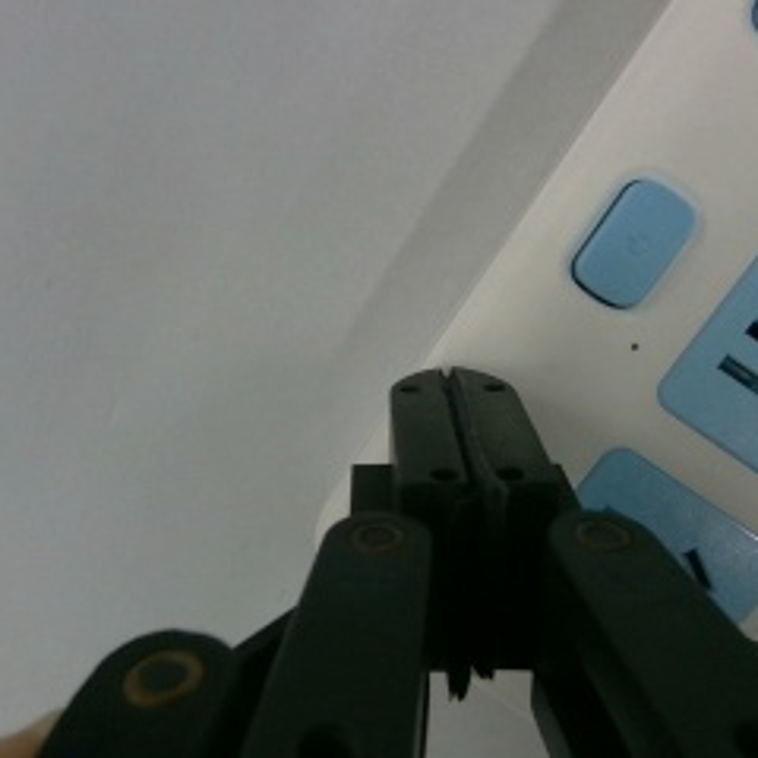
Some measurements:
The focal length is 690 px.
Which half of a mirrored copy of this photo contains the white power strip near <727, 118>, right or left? Left
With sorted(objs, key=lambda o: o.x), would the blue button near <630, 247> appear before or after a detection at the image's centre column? After
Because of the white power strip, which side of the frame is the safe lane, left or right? Left
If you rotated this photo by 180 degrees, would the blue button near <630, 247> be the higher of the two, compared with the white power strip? Yes
